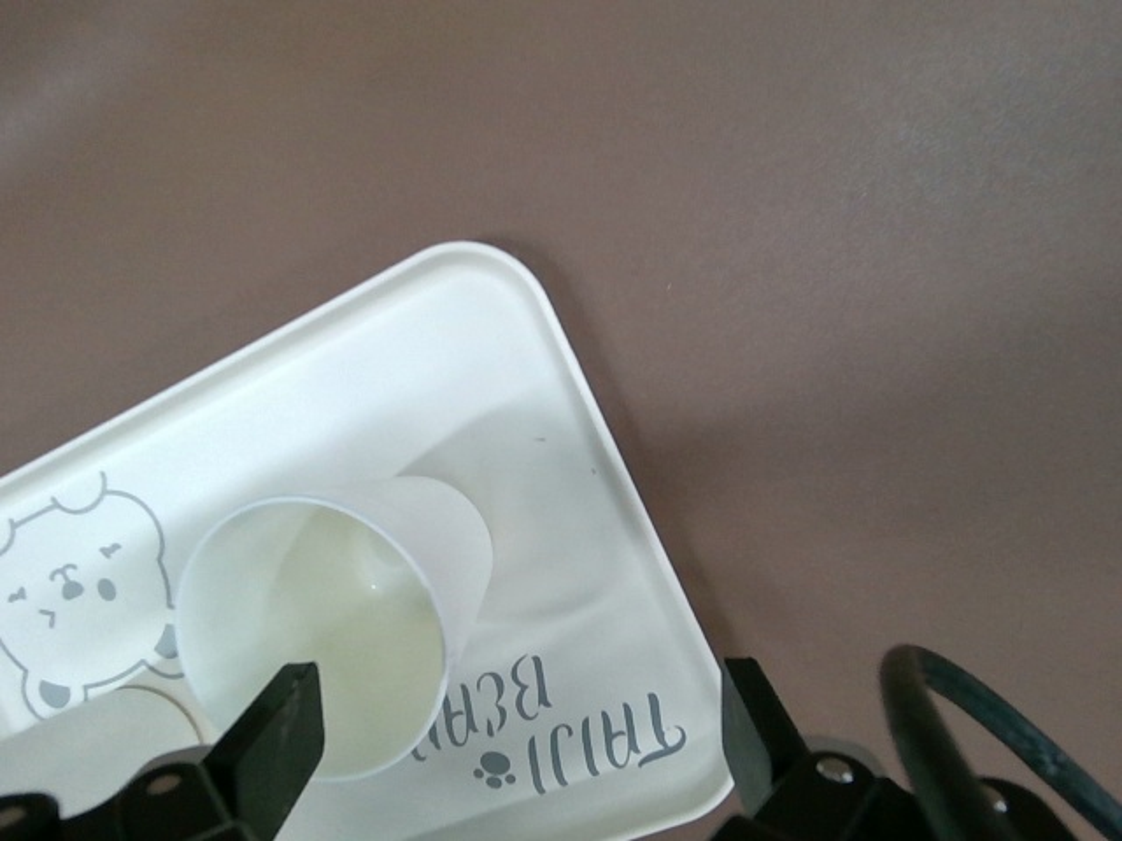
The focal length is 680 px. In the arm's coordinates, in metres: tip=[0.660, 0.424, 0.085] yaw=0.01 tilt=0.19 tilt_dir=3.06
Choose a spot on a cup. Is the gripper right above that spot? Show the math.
Cup: at (360, 582)
Where the gripper would land: (576, 565)
Offset right in the image ≈ -0.079 m
Offset up in the image ≈ -0.007 m
Image right, in the arm's axes = (cos(yaw), sin(yaw)) = (cos(0.01), sin(0.01)) = (1.000, 0.010)
Image up, in the arm's axes = (-sin(yaw), cos(yaw)) = (-0.010, 1.000)
Move = offset right × image right + offset up × image up = -0.079 × (1.000, 0.010) + (-0.007) × (-0.010, 1.000) = (-0.079, -0.008) m
New position = tip + move = (0.660, 0.424) + (-0.079, -0.008) = (0.581, 0.416) m
Distance to move = √((-0.079)² + (-0.008)²) = 0.079 m
Lined up (within 0.02 m)? 0.079 ≥ 0.02, so no
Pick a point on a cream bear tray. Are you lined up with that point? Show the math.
Cream bear tray: at (579, 726)
Where the gripper would land: (576, 565)
Offset right in the image ≈ 0.000 m
Offset up in the image ≈ -0.063 m
Image right, in the arm's axes = (cos(yaw), sin(yaw)) = (cos(0.01), sin(0.01)) = (1.000, 0.010)
Image up, in the arm's axes = (-sin(yaw), cos(yaw)) = (-0.010, 1.000)
Move = offset right × image right + offset up × image up = 0.000 × (1.000, 0.010) + (-0.063) × (-0.010, 1.000) = (0.001, -0.063) m
New position = tip + move = (0.660, 0.424) + (0.001, -0.063) = (0.661, 0.361) m
Distance to move = √(0.001² + (-0.063)²) = 0.063 m
Lined up (within 0.02 m)? 0.063 ≥ 0.02, so no
